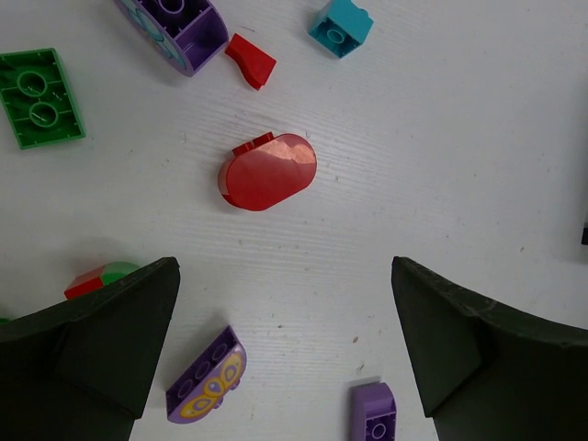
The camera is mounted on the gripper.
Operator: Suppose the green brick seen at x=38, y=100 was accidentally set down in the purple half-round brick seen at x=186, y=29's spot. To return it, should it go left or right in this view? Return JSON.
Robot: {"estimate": "left"}
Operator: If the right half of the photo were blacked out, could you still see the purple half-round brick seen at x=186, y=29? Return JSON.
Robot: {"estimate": "yes"}
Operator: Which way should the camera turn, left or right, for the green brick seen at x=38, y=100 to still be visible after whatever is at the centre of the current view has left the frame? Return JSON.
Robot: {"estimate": "left"}
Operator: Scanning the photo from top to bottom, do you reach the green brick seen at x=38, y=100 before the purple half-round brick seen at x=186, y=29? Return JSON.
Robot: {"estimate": "no"}
